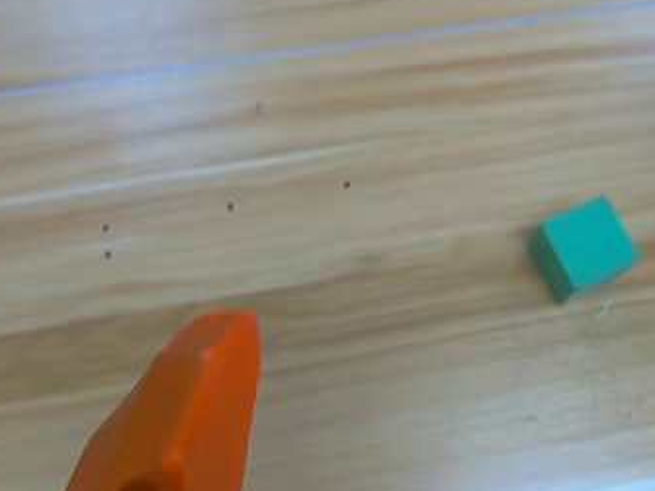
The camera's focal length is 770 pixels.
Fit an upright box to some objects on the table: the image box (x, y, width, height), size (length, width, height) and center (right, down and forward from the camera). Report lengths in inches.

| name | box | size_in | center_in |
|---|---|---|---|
| green cube | [530, 198, 109, 105] | [1.8, 1.7, 1.6] | [5.3, 0.3, 16.1] |

